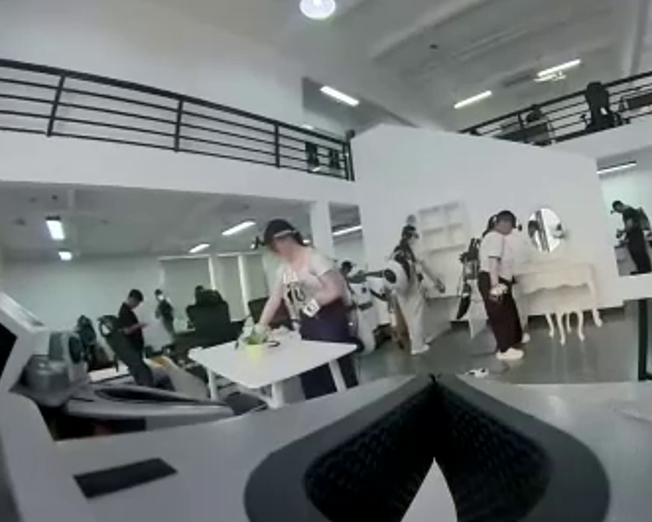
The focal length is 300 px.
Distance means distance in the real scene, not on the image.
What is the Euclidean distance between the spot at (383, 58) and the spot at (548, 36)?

About 13.4 feet.

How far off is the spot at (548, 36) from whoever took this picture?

Roughly 14.3 feet from the viewpoint.

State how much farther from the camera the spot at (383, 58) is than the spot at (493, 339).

About 9.7 feet further away.

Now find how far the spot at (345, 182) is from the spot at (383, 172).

That's roughly 2.4 feet.

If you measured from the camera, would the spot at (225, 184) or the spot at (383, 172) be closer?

That would be the spot at (225, 184).

